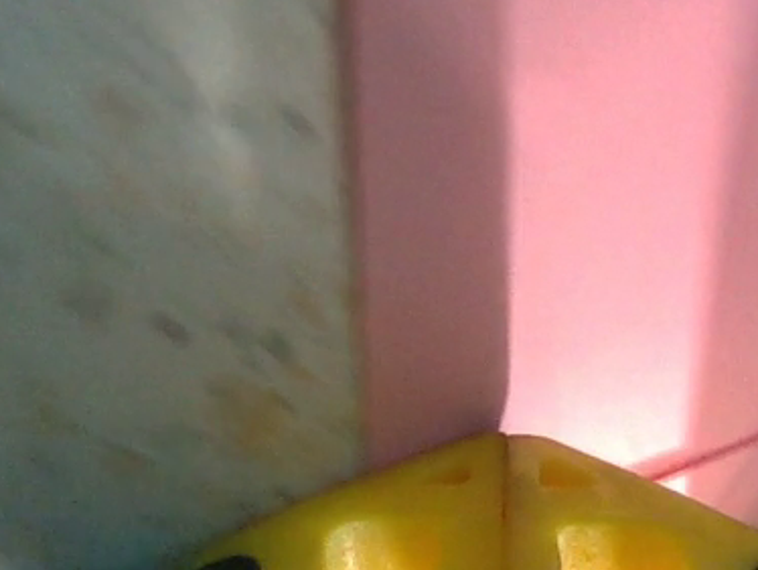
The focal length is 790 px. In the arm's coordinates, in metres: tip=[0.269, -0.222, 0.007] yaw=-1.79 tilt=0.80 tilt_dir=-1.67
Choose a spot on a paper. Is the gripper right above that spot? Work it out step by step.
Paper: pixel (653, 88)
Spot straight below the gripper: (490, 470)
Offset right in the picture: about 0.023 m
Offset up in the picture: about 0.043 m
Picture right, in the arm's axes = (cos(yaw), sin(yaw)) = (cos(-1.79), sin(-1.79)) = (-0.217, -0.976)
Picture up, in the arm's axes = (-sin(yaw), cos(yaw)) = (0.976, -0.217)
Move = offset right * picture right + offset up * picture up = 0.023 * (-0.217, -0.976) + 0.043 * (0.976, -0.217) = (0.037, -0.032) m
Goal = tip + move = (0.269, -0.222) + (0.037, -0.032) = (0.306, -0.254) m
Distance to move = sqrt(0.037^2 + (-0.032)^2) = 0.049 m
Lined up (within 0.02 m)? 0.049 >= 0.02, so no
